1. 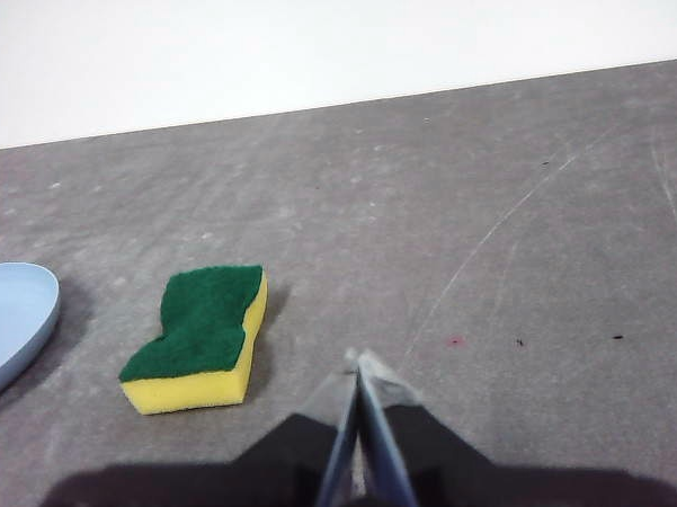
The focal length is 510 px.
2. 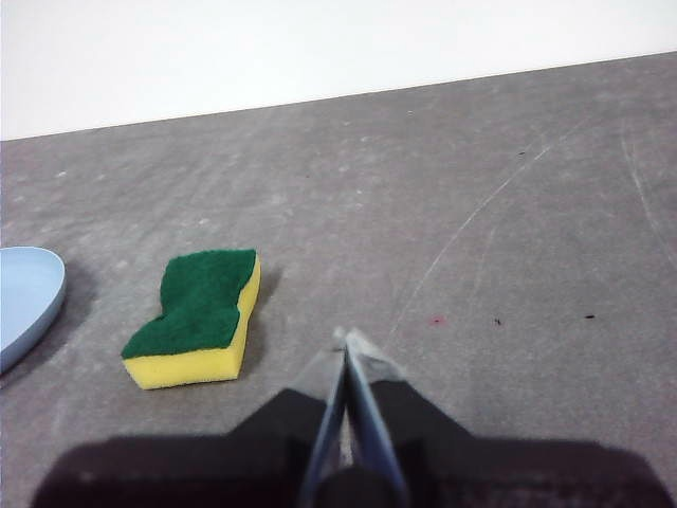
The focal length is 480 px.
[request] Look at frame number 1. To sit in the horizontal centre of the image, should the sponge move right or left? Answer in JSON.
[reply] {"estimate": "right"}
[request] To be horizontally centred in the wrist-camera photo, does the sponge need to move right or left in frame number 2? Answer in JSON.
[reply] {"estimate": "right"}
